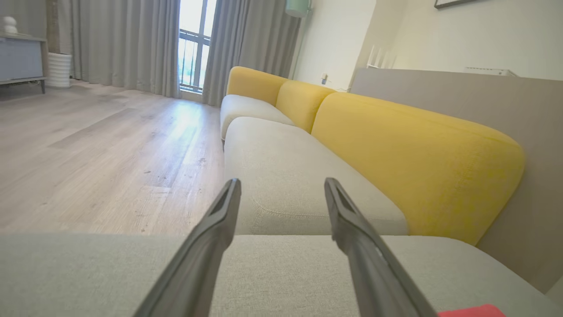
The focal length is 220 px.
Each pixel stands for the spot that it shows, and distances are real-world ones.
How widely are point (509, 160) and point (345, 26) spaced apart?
1865 millimetres

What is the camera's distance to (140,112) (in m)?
2.11

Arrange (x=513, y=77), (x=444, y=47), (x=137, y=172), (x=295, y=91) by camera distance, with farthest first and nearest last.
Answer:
(x=295, y=91) > (x=444, y=47) > (x=137, y=172) > (x=513, y=77)

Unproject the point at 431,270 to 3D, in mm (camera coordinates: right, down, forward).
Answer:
(295, 201, 412)

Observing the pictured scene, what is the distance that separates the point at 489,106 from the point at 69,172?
189.1 centimetres

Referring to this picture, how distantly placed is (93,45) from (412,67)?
3663 mm

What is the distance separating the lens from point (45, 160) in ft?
3.37

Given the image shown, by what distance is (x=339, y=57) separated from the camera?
1.98m

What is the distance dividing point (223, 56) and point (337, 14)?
1.73m

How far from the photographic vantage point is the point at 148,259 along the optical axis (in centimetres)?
29.8

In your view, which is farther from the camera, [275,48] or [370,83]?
[275,48]

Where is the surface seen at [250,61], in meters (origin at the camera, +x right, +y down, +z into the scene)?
(-0.467, -1.612, 3.223)

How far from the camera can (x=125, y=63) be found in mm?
2852

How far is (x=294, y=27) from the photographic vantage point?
3201 millimetres

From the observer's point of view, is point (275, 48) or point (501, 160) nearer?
point (501, 160)

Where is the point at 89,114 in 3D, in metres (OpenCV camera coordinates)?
(-1.600, -0.445, 1.724)

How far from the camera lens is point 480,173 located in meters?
0.62

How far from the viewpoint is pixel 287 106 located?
7.218ft

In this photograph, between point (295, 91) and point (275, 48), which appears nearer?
point (295, 91)

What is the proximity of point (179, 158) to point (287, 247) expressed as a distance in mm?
1260

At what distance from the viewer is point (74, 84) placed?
249.8cm

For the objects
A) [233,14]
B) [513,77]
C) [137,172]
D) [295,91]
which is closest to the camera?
[513,77]

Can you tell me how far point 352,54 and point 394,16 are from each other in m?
0.41
